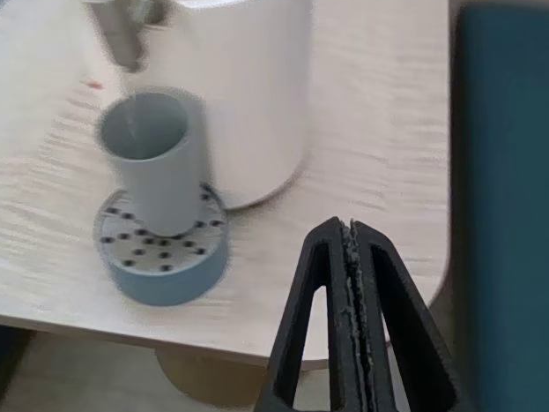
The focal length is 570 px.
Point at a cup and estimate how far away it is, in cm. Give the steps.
Location: (152, 133)
Endpoints: (137, 93), (190, 228)
Size in pixels = sqrt((190 - 137)^2 + (228 - 93)^2) = 145 px
Actual size: about 12.4 cm
Distance from the camera = focal length * actual size / size in pixels = 570 * 12.4 / 145 = 48.7 cm
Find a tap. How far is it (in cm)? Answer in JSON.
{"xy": [124, 8], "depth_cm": 37.3}
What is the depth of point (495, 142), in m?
1.094
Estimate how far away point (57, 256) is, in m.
0.562
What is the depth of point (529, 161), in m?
1.065
